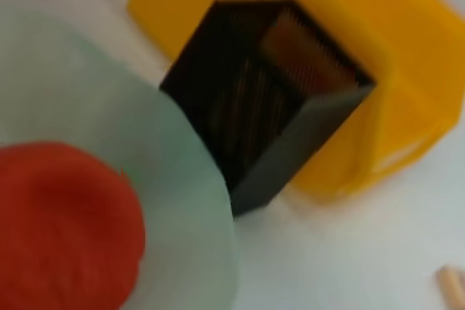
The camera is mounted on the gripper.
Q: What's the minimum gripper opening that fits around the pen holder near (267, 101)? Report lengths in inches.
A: 4 in
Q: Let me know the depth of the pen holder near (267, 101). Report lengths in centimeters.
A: 36 cm
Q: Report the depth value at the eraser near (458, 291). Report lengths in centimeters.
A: 50 cm
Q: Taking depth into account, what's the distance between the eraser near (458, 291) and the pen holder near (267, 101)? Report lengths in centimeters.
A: 22 cm
